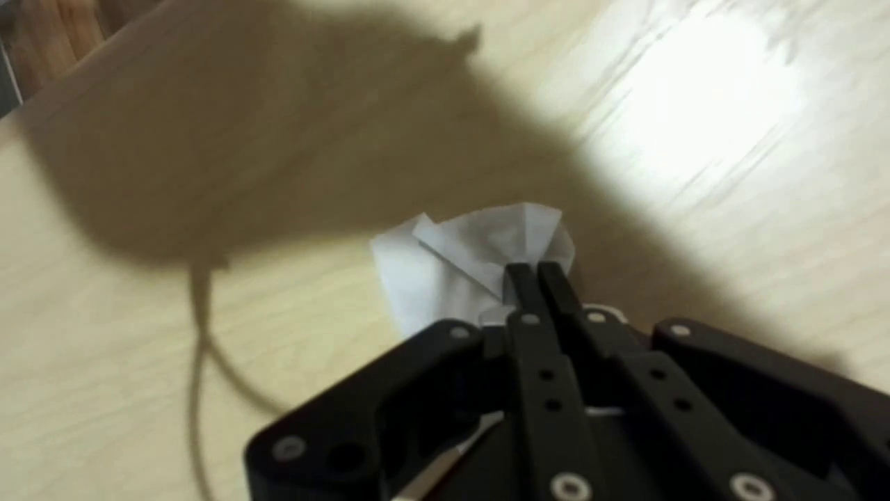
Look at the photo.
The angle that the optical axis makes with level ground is 72°.
